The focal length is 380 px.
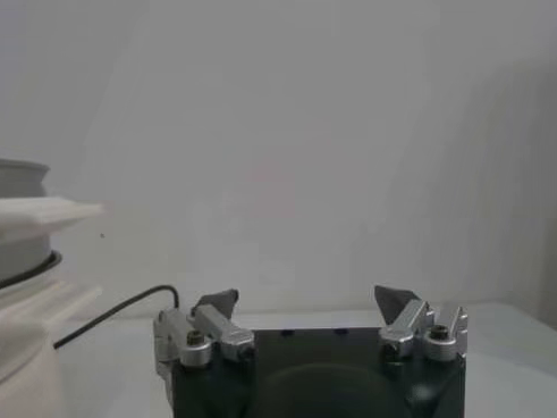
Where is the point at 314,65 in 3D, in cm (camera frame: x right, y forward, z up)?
(5.3, 54.4, 20.9)

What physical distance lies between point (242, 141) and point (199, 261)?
19.0cm

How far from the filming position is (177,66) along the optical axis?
0.545 m

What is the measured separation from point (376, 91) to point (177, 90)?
0.949ft

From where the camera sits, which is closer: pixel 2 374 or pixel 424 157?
pixel 2 374

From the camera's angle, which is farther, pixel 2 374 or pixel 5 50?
pixel 5 50

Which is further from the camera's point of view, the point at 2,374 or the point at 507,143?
the point at 507,143

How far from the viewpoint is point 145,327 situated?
0.537 metres

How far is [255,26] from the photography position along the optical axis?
21.27 inches

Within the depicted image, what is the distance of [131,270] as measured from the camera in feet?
1.864

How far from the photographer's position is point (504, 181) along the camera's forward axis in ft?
1.840

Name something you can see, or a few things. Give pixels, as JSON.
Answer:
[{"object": "black cable", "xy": [112, 311]}]

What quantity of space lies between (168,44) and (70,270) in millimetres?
360

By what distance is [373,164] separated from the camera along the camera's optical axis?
0.556 meters

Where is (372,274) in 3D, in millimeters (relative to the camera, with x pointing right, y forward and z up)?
(146, 569, -101)

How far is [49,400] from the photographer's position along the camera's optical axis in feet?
0.866

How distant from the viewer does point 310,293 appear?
57.1 cm

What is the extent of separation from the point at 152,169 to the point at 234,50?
209mm
